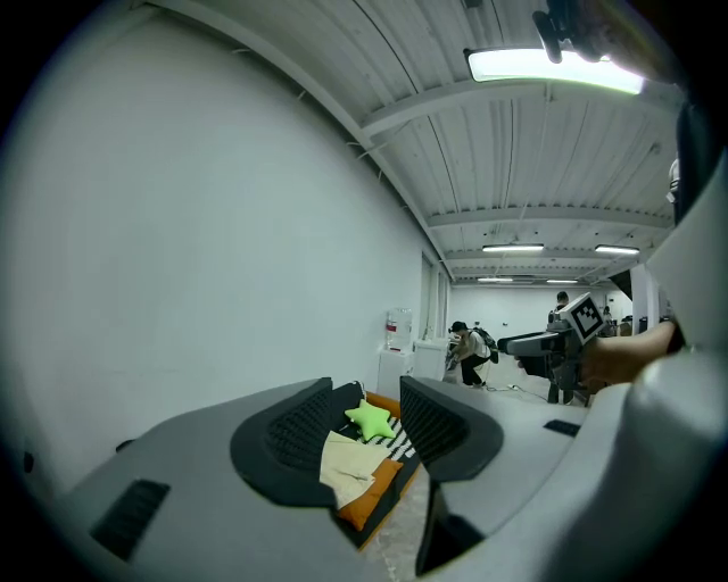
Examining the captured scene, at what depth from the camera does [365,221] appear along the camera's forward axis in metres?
1.535

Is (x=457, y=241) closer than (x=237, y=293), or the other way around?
(x=237, y=293)

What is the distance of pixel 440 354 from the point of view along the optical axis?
2430 mm

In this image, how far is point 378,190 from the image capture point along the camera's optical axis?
173.6cm

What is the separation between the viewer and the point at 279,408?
0.060m

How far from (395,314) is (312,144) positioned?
5.486 feet

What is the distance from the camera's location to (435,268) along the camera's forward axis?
4.169 m

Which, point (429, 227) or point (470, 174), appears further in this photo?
point (429, 227)

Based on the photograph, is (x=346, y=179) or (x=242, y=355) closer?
(x=242, y=355)

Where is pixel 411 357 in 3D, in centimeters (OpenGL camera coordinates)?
(50.3, -67.6, -172.6)

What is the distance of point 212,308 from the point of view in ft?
1.950

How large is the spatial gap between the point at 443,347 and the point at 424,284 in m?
1.520

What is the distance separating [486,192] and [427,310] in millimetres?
2547

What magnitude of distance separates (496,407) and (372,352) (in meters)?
1.668

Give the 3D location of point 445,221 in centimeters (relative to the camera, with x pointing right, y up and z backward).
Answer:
(132.9, 119.2, -252.5)

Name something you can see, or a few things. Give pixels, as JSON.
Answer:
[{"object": "distant shorts", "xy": [347, 464]}]

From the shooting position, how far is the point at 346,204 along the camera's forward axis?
1312 mm

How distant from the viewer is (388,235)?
192.2 cm
